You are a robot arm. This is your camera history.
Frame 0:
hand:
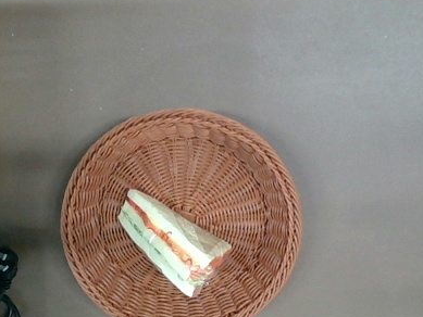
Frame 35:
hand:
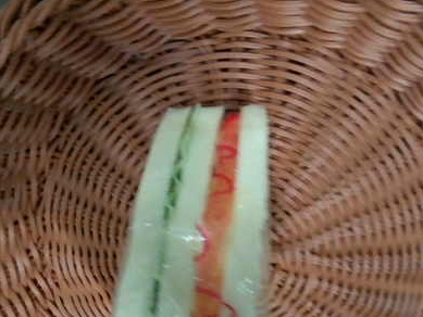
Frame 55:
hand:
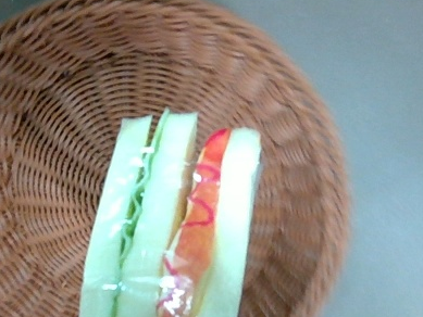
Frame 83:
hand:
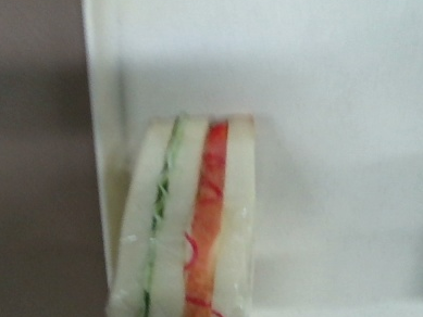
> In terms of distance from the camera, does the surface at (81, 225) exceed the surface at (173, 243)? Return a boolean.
true
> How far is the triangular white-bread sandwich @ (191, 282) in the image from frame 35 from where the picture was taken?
Roughly 14.6 centimetres from the viewpoint.
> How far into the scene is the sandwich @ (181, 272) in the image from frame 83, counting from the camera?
The camera is 13.2 centimetres from the sandwich @ (181, 272) in the image from frame 83.
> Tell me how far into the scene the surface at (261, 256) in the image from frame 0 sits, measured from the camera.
55.4 centimetres, roughly.
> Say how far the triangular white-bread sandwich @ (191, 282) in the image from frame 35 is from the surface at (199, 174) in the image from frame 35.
I'd say 4.3 centimetres.
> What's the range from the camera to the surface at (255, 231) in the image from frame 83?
Depth: 21.0 centimetres.
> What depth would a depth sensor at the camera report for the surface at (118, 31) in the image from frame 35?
Looks like 18.5 centimetres.
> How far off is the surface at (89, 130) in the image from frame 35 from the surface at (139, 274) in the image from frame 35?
Roughly 9.2 centimetres in a straight line.
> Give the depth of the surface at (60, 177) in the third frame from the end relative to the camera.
Approximately 22.2 centimetres.
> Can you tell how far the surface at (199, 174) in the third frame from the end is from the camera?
Roughly 16.8 centimetres from the viewpoint.
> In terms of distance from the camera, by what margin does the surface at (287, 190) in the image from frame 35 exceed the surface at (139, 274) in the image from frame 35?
Roughly 5.6 centimetres.
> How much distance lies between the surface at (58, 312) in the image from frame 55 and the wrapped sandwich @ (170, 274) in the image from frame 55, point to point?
Approximately 27.0 centimetres.
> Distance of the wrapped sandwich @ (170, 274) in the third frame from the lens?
It's 11.3 centimetres away.
